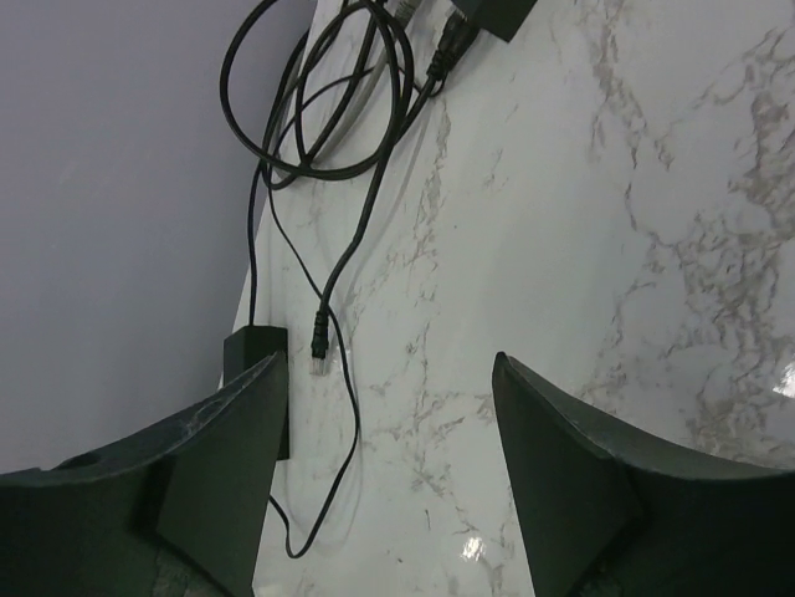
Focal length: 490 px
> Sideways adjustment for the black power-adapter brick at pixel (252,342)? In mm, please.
left 109 millimetres
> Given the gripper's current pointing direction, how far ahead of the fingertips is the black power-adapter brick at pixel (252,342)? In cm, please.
14.1 centimetres
